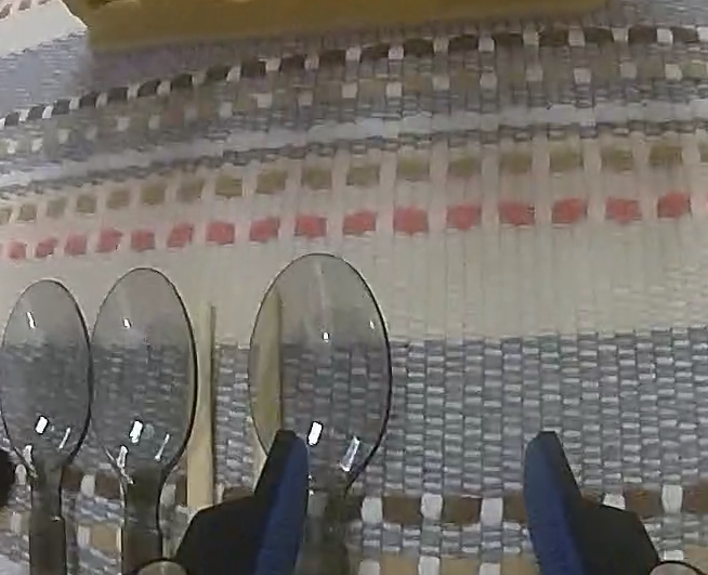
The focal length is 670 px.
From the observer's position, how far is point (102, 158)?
0.21 meters

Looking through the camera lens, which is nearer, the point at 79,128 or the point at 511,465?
the point at 511,465

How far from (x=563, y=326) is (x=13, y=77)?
233 mm

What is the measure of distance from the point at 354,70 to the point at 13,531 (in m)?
0.17

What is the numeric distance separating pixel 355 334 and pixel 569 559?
0.08 m

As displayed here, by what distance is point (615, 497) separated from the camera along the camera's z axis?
0.422 ft

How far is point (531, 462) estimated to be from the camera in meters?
0.11

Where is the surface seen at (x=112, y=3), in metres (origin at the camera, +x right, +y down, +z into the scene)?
(-0.084, -0.095, 0.202)

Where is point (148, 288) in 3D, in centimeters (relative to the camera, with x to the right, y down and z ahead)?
(-5.8, 0.0, 18.1)

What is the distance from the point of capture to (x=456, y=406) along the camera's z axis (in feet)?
0.48

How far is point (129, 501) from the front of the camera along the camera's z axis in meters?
0.16

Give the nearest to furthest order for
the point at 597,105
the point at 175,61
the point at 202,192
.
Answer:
the point at 597,105 < the point at 202,192 < the point at 175,61

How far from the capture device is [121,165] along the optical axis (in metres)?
0.20

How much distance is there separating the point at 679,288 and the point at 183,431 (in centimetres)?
12.5

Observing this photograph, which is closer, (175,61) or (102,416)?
(102,416)

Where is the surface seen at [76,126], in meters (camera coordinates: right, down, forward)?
(-0.099, -0.056, 0.216)

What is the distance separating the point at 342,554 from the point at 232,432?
4.1cm

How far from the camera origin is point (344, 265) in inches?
6.55

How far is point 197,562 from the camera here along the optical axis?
0.278ft

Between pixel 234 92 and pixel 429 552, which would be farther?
pixel 234 92

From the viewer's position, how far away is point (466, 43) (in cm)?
18.3

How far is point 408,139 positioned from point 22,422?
0.14m

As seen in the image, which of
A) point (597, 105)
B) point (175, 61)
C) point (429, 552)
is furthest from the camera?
point (175, 61)
